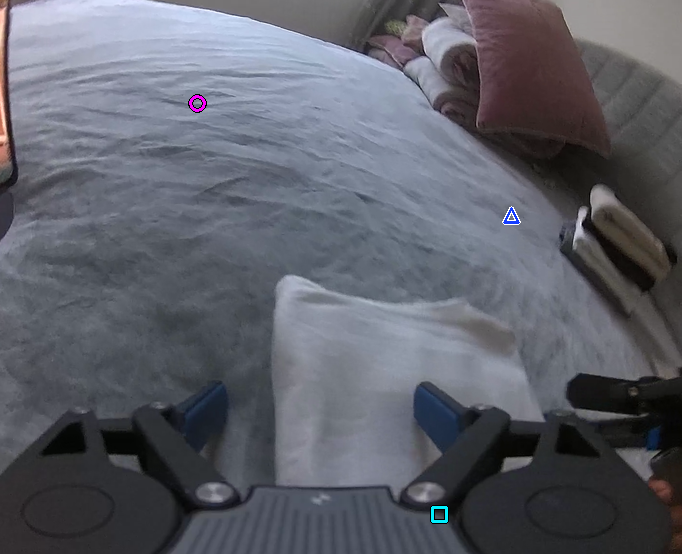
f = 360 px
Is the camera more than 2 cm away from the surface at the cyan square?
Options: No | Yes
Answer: Yes
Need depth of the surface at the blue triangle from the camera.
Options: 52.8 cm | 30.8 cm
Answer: 52.8 cm
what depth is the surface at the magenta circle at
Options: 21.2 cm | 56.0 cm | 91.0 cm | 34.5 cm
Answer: 34.5 cm
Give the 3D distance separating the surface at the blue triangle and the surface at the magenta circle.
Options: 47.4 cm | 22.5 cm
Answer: 47.4 cm
